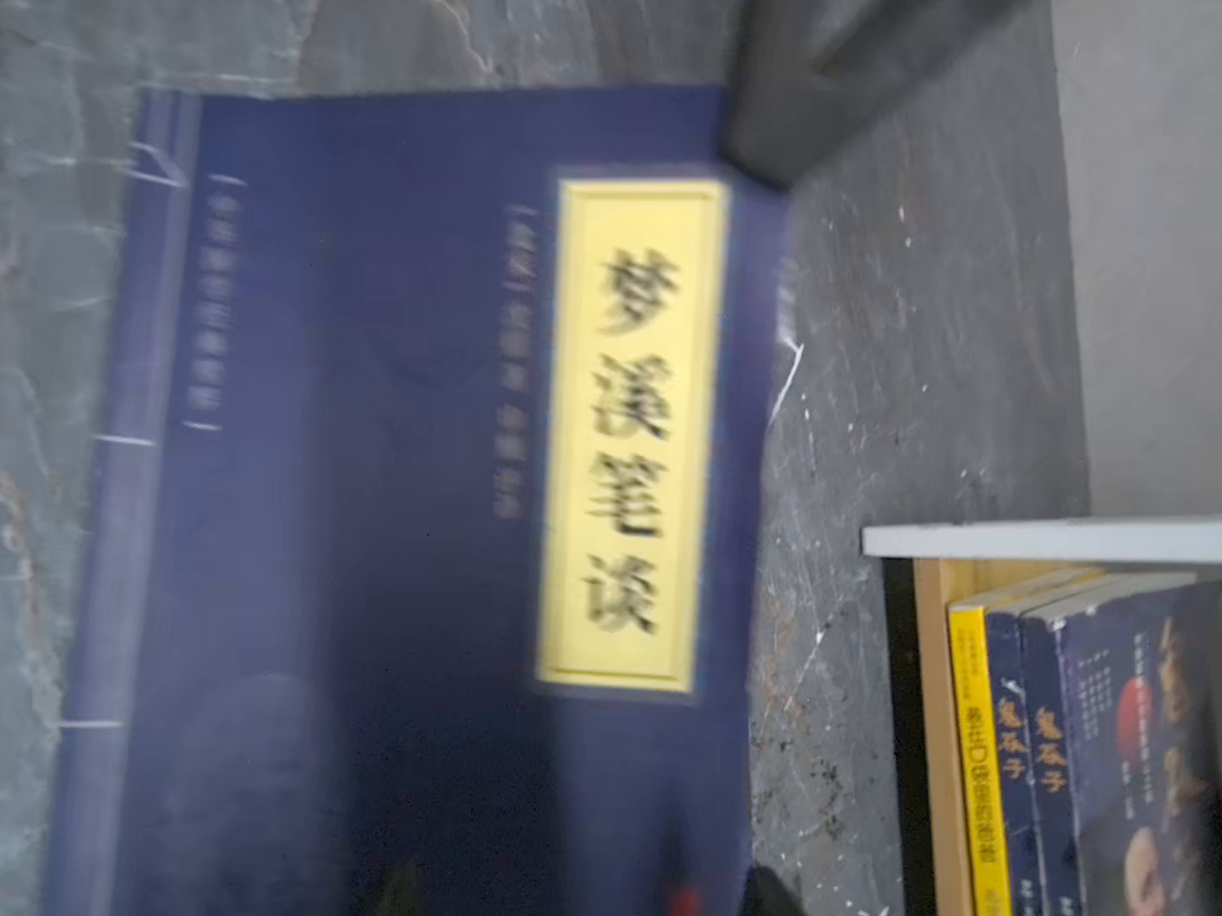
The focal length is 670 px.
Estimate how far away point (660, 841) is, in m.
0.102
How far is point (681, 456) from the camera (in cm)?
10.8
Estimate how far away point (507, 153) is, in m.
0.118
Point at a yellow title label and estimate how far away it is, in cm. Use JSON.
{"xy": [627, 437], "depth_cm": 10.9}
